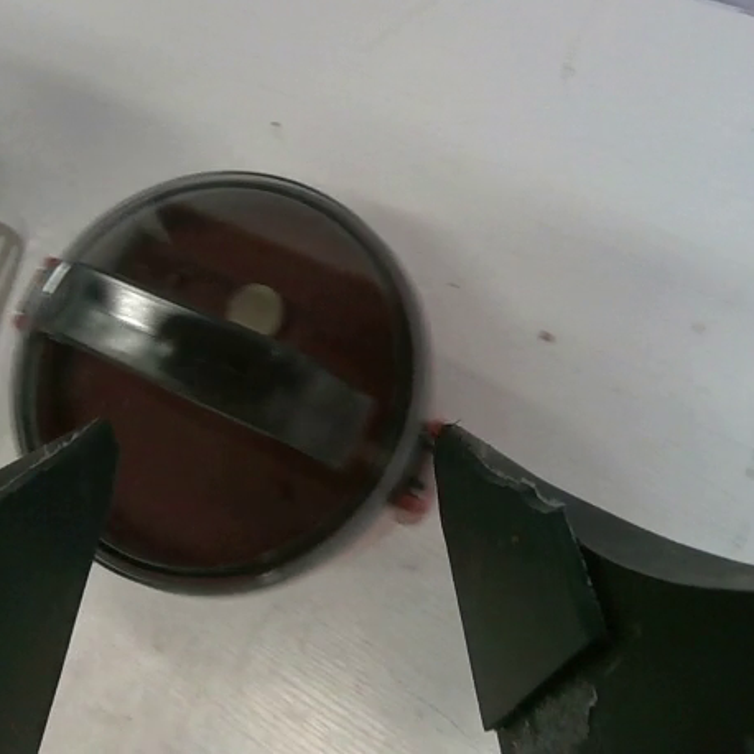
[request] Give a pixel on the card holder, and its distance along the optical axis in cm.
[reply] Not in this picture.
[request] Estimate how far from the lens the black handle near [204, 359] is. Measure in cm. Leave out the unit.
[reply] 17.6
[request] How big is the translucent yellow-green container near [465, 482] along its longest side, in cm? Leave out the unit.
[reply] Not in view.
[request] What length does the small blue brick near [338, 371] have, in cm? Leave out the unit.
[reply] Not in view.
